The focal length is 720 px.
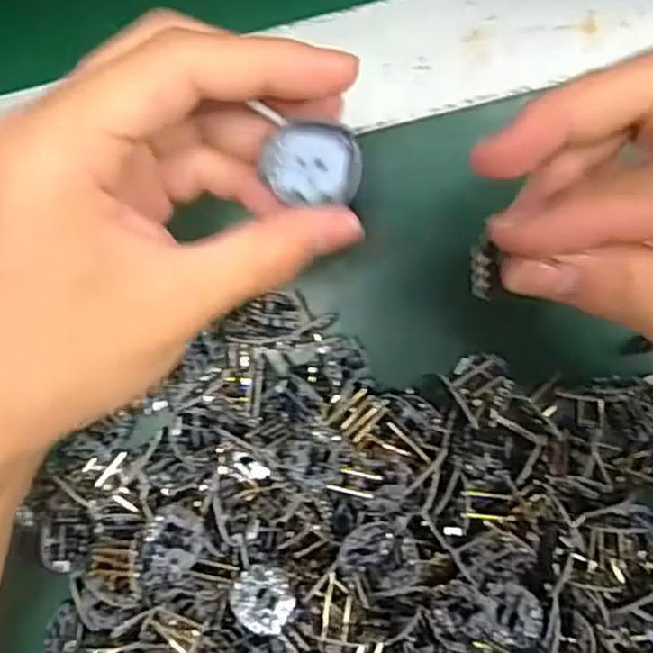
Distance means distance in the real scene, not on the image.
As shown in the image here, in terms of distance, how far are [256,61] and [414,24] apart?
0.139 meters

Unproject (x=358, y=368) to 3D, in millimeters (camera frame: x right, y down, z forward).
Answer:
(13, 17, 290)

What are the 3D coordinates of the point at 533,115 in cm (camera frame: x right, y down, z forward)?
(5.2, -5.3, 18.2)

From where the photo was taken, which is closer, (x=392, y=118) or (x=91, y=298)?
(x=91, y=298)

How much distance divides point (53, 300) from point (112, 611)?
0.520 ft

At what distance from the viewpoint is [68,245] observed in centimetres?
16.6

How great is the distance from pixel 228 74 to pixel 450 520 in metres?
0.190

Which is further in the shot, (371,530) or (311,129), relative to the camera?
(371,530)

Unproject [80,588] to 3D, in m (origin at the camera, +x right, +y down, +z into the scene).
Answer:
(-0.096, 0.102, 0.279)

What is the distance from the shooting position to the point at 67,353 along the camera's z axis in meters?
0.178

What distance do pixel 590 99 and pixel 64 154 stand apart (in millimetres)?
127

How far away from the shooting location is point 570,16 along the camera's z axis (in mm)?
289

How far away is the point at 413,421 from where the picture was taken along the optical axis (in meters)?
0.273

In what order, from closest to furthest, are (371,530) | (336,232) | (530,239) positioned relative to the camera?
(530,239), (336,232), (371,530)

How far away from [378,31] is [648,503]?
0.224 meters

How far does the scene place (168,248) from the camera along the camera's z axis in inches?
7.04

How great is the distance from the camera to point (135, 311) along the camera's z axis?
0.178 metres

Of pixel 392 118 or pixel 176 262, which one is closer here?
pixel 176 262

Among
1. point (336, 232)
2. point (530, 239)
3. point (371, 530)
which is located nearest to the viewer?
point (530, 239)

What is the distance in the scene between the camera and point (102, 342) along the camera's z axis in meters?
0.179

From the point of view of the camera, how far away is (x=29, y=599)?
0.991 ft

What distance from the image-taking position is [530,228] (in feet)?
0.539

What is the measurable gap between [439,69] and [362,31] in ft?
0.114
